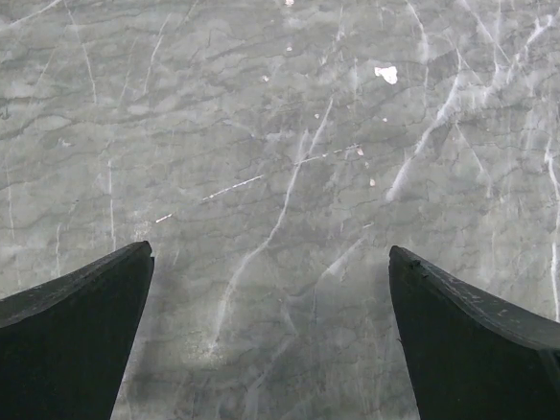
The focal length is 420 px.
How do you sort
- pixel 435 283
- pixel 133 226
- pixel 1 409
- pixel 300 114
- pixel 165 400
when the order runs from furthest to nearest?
pixel 300 114 > pixel 133 226 > pixel 165 400 > pixel 435 283 > pixel 1 409

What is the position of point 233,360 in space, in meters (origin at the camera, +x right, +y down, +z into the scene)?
(-0.018, 0.059, 0.163)

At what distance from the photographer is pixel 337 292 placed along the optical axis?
6.81 inches

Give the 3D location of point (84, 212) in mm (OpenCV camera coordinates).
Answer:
(-84, 1, 179)

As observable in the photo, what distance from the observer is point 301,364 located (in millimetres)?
163

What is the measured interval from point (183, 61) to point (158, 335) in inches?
5.16

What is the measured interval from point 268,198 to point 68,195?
3.44 inches

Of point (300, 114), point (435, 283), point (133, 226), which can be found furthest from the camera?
point (300, 114)

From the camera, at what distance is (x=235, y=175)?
188mm

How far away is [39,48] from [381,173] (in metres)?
0.179

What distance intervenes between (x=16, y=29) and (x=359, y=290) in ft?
0.694

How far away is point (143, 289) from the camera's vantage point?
0.144m

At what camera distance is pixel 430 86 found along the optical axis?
0.210 meters

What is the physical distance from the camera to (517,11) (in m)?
0.229

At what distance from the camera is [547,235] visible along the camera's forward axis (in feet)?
0.610

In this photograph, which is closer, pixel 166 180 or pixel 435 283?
pixel 435 283

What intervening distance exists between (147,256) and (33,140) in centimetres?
9.2

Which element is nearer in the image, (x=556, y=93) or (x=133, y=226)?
(x=133, y=226)

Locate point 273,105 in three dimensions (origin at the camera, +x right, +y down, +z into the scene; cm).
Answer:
(-0.3, -5.1, 20.1)

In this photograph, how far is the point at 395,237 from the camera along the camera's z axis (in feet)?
0.598

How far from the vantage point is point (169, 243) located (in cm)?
17.7

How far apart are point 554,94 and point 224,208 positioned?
0.593 ft

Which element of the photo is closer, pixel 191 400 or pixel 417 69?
pixel 191 400
